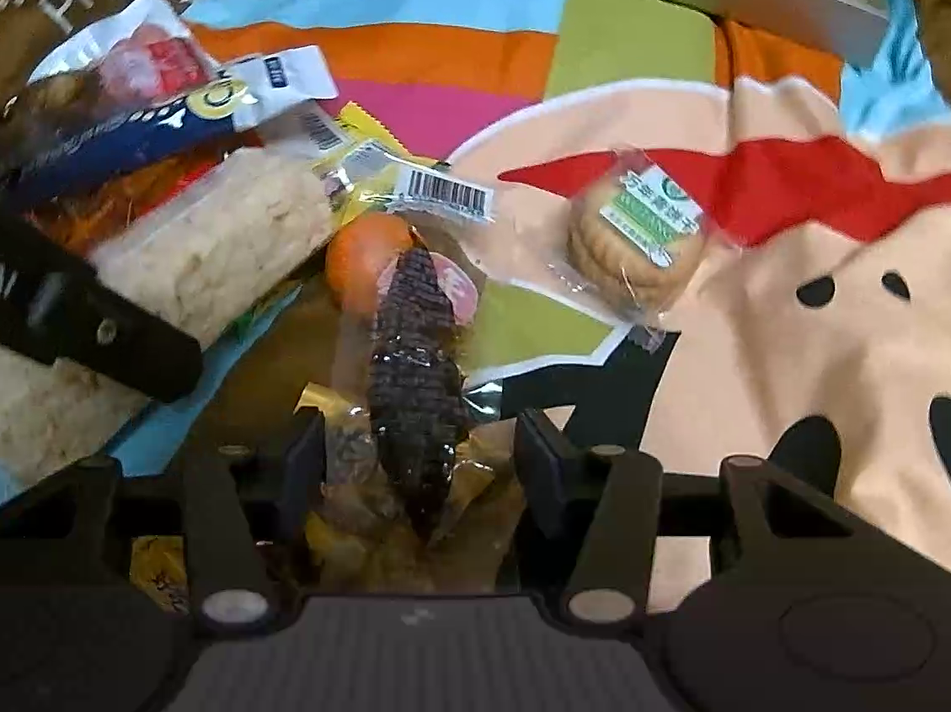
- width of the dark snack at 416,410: 2 centimeters
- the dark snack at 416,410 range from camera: 14 centimeters
